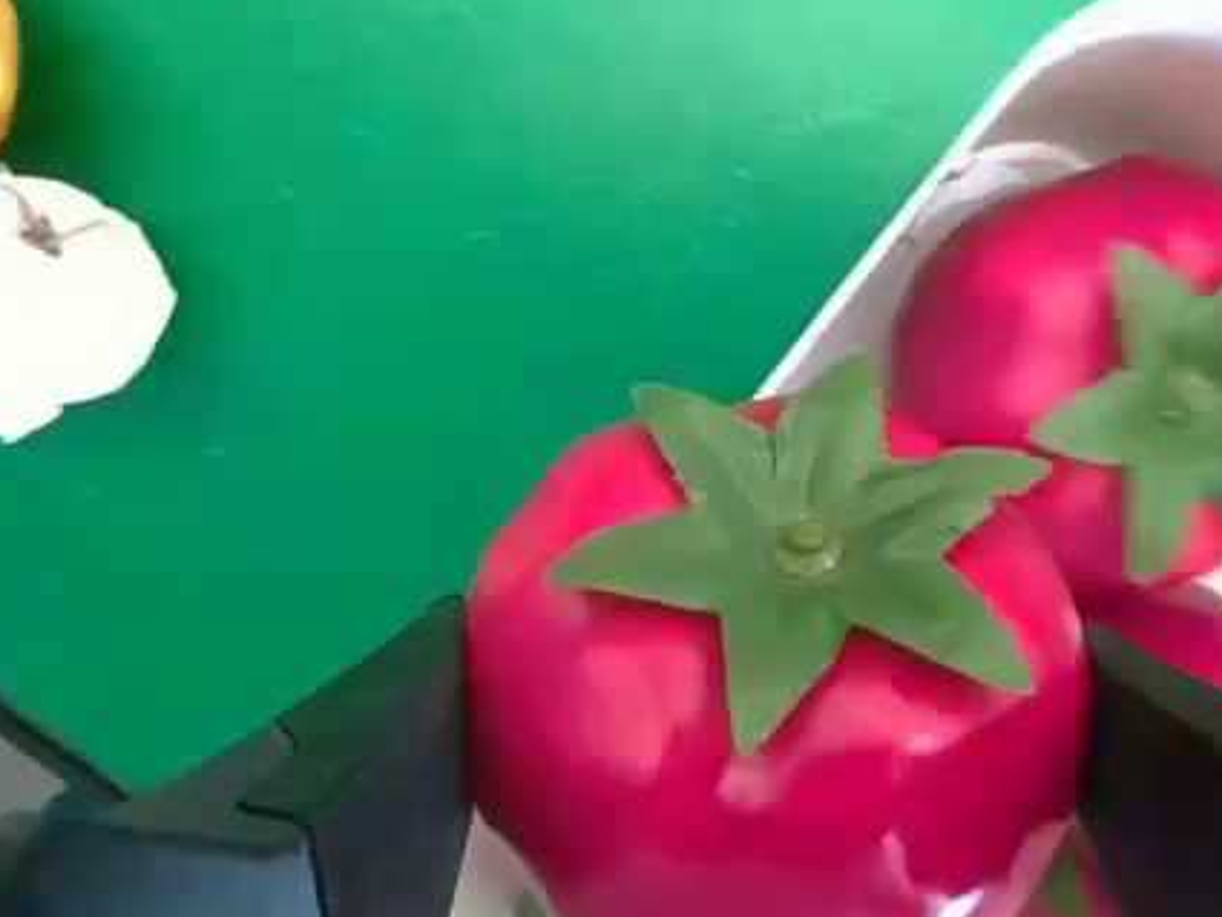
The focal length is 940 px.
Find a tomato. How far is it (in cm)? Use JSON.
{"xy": [795, 869], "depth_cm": 8.0}
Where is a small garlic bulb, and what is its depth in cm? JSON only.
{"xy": [21, 300], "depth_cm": 16.7}
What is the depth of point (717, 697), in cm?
8.1
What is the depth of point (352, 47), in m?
0.184
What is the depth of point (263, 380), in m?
0.206
